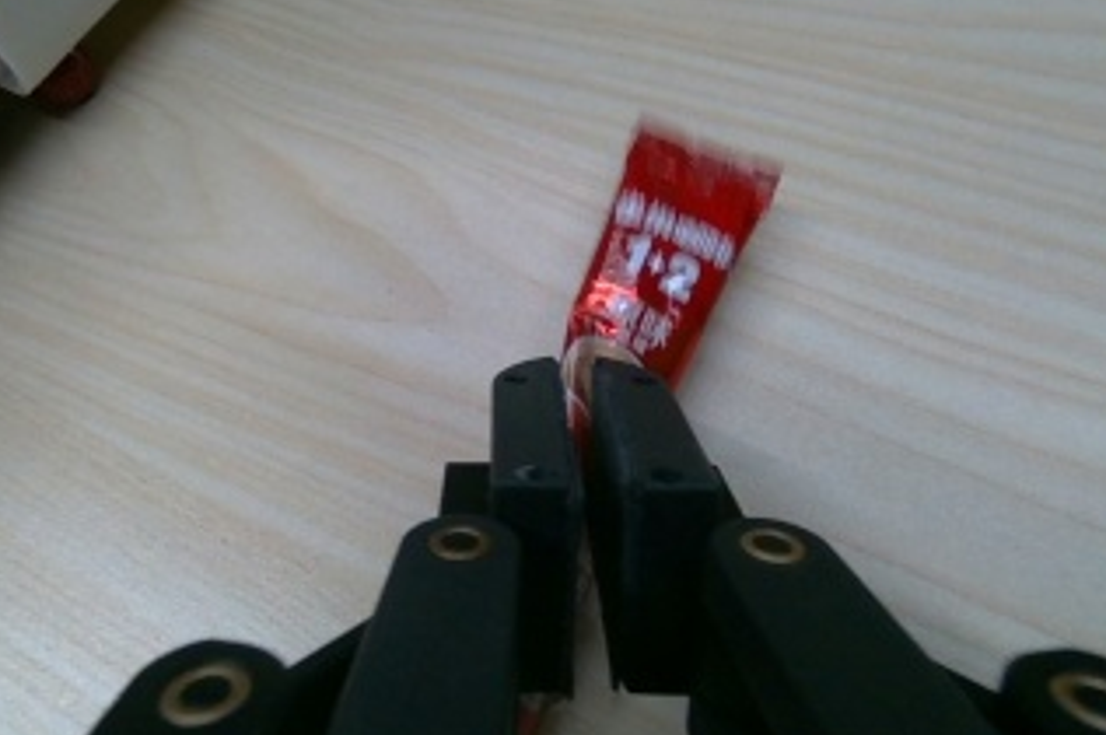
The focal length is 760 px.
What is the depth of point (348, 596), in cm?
12.6
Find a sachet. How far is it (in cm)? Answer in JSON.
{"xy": [673, 250], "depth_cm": 11.7}
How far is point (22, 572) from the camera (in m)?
0.135
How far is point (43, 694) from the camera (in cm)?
12.5
